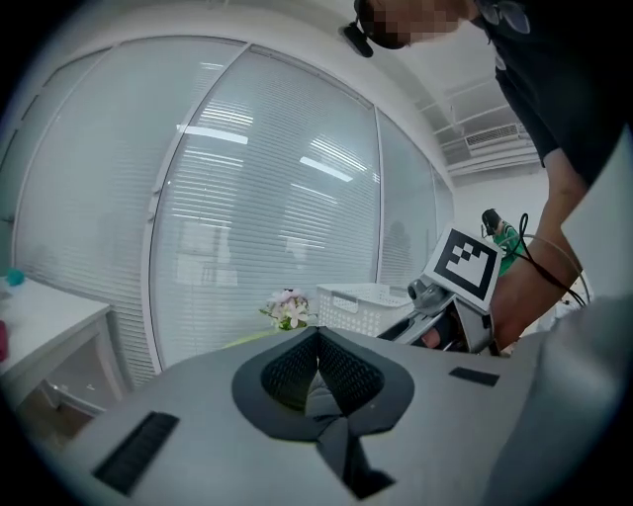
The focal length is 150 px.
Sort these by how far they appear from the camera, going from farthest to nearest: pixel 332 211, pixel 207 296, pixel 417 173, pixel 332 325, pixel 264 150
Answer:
1. pixel 417 173
2. pixel 332 211
3. pixel 264 150
4. pixel 207 296
5. pixel 332 325

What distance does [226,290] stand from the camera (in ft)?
1.666

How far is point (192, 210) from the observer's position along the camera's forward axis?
1.424ft

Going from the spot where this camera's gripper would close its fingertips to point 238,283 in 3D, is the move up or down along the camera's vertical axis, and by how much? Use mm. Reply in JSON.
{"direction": "down", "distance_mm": 58}

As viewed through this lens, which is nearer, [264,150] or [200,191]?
[200,191]

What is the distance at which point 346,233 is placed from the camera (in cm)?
76.9

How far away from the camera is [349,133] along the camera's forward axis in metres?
0.768

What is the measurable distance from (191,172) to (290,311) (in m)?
0.607

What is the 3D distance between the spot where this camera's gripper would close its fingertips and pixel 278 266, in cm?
52.5

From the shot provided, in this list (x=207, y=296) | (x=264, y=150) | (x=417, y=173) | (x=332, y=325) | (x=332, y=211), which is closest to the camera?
(x=332, y=325)

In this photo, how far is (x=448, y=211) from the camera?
5.536ft

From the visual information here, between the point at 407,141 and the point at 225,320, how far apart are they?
1.975 m

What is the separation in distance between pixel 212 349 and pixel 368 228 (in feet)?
3.215

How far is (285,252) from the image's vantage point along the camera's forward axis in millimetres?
620

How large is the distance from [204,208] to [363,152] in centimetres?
92.9

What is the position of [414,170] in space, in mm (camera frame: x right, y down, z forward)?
(932, -801, 1161)

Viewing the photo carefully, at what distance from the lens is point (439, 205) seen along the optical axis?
147.7 cm

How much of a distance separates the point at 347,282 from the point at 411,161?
1.320 meters

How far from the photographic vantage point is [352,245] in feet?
2.598

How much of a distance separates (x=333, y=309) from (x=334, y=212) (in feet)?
1.619

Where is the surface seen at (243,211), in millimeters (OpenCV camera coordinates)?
(-282, -164, 530)

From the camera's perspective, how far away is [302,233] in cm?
65.2

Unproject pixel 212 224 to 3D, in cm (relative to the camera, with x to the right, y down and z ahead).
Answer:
(-38.3, -10.8, 47.5)

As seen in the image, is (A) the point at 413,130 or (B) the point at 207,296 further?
(A) the point at 413,130

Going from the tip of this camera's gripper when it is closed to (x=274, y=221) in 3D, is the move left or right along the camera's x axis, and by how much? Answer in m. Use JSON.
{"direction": "left", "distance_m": 0.182}

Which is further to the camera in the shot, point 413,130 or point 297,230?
point 413,130

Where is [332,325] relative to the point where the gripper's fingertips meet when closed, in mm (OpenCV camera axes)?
(37, 150, 288)
